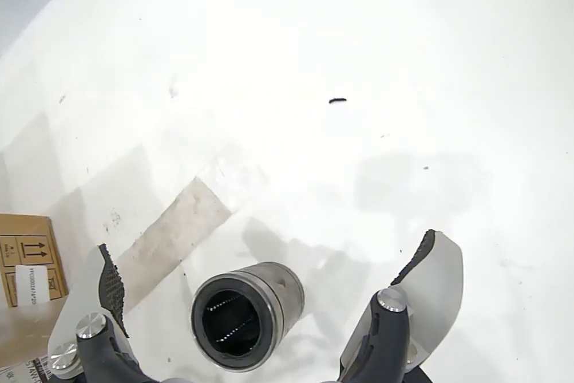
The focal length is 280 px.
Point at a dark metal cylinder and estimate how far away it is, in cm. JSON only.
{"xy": [242, 311], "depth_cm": 16.8}
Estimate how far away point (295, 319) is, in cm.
18.1
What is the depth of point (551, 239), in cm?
14.6
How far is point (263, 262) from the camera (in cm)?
20.9
